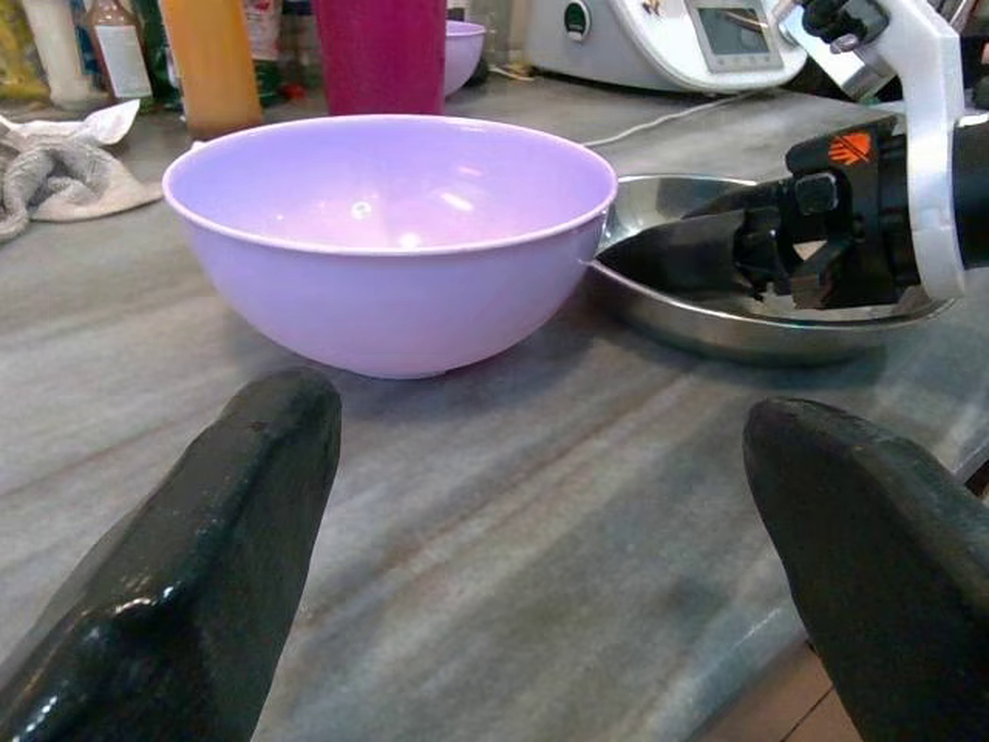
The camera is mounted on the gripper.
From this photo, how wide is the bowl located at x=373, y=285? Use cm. Around 11.4 centimetres across.
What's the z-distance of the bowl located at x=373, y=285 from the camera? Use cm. That's 15.6 centimetres.
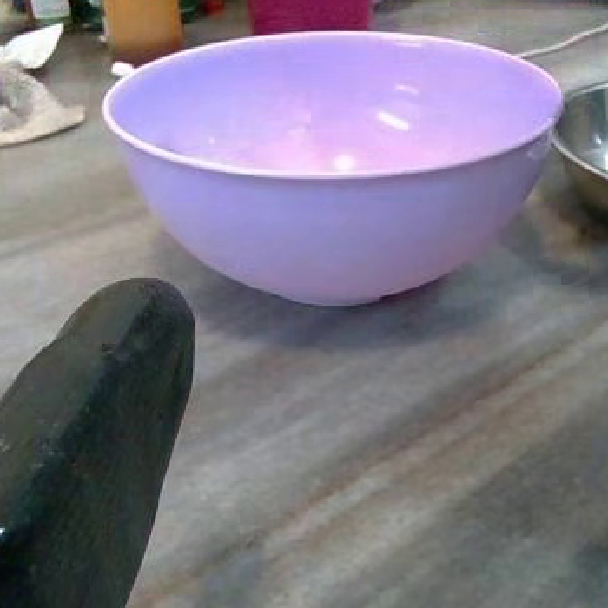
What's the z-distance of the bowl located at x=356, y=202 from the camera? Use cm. That's 17.2 centimetres.
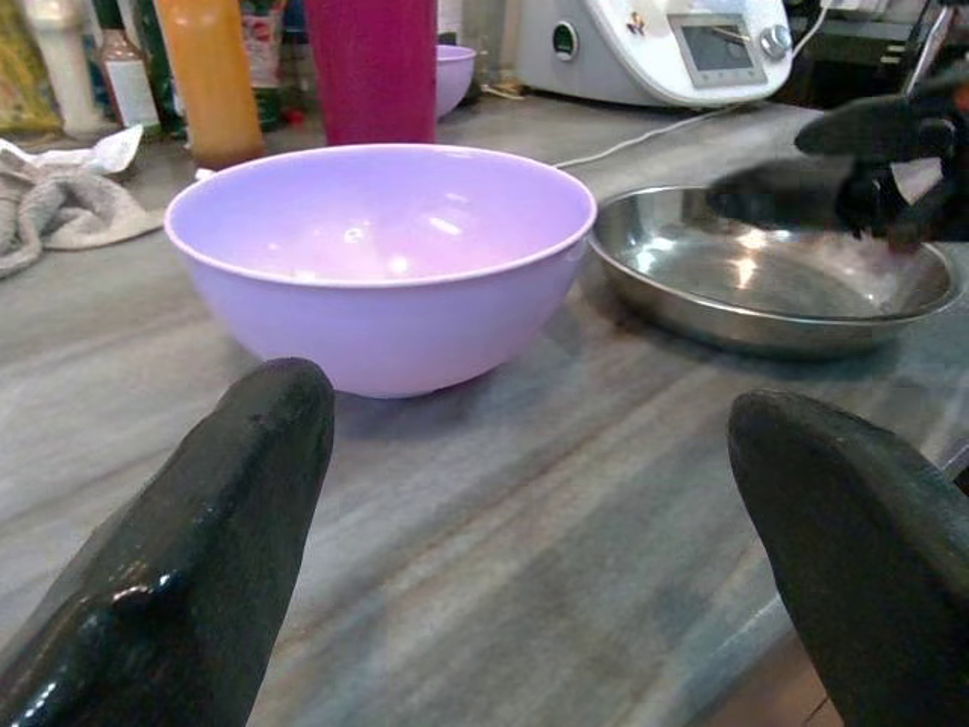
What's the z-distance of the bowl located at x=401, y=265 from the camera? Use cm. That's 27.4 centimetres.
